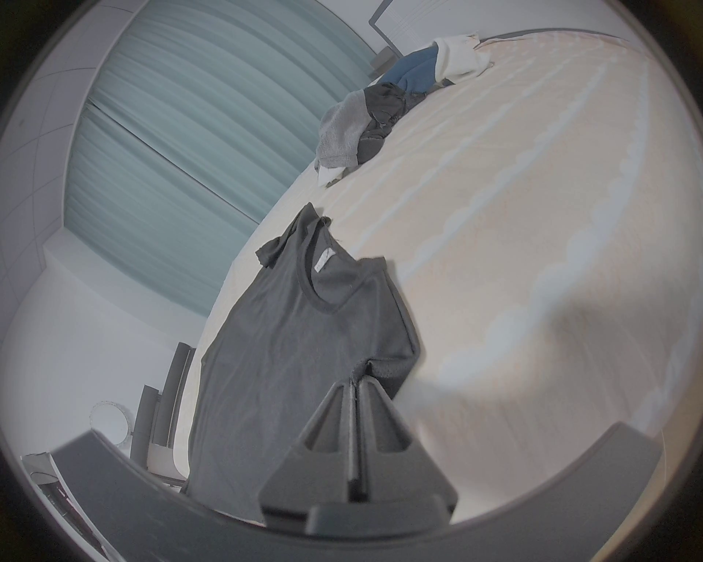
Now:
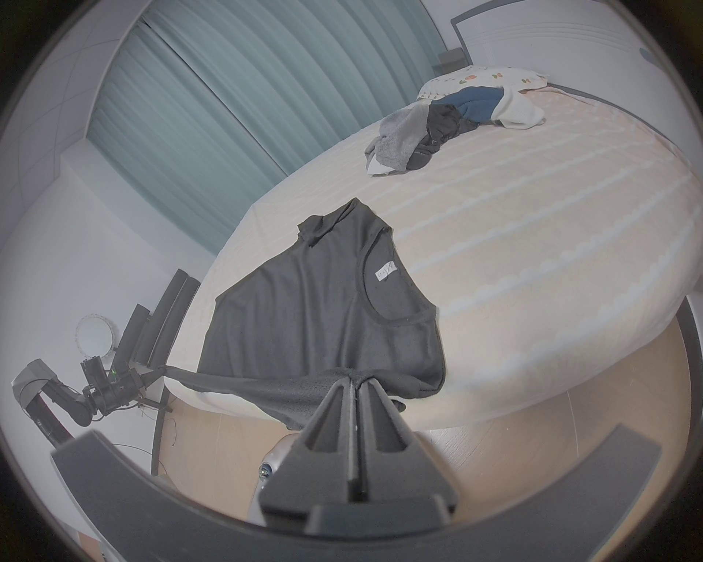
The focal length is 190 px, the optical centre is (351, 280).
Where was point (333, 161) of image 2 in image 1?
[293, 193]
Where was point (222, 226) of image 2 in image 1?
[212, 289]
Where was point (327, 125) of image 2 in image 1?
[285, 163]
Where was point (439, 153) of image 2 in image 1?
[392, 133]
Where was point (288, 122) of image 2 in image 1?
[247, 171]
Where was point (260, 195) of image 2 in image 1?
[240, 250]
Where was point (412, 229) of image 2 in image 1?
[378, 222]
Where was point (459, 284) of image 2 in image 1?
[488, 280]
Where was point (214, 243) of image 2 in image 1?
[207, 306]
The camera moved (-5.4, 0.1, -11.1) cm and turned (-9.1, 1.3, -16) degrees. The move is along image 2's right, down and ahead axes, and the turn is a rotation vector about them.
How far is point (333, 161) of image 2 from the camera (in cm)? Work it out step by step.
In image 1: (293, 193)
Lens distortion: too large to triangulate
Depth by eye ≈ 81.9 cm
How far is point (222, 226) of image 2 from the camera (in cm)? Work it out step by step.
In image 1: (212, 289)
Lens distortion: too large to triangulate
Depth by eye ≈ 195.7 cm
